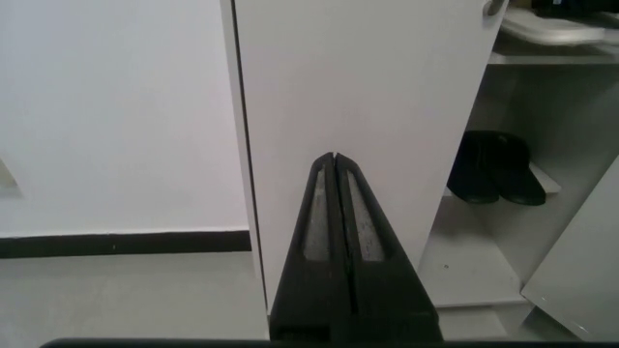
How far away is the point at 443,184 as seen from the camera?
14.74 inches

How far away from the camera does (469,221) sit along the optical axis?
0.699 metres

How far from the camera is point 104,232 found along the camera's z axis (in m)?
0.717

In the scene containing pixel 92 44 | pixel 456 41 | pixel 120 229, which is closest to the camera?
pixel 456 41

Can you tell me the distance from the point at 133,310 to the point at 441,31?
740mm

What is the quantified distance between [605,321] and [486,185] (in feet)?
0.832

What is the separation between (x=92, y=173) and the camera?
626mm

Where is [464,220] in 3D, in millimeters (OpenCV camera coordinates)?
(350, 96, 702)

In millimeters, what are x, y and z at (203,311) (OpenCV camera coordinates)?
(-218, 280, 659)

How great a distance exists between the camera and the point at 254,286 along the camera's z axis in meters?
0.698

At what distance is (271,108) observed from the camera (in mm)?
293

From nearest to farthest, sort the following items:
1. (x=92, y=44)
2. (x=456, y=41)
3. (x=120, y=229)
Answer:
(x=456, y=41)
(x=92, y=44)
(x=120, y=229)

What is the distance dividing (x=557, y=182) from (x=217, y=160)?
0.586 meters

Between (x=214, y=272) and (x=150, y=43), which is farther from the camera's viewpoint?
(x=214, y=272)

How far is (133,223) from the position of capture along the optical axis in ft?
2.319

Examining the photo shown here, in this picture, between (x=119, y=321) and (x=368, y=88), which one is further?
(x=119, y=321)

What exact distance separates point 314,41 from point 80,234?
2.405 ft

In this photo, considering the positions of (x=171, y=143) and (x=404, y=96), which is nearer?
(x=404, y=96)

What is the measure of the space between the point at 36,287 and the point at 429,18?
91.1 cm

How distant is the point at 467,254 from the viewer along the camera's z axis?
0.627m

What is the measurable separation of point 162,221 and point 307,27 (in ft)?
1.963

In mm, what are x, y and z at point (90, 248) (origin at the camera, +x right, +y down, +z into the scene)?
(-506, 165, 731)

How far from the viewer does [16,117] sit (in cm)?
55.4
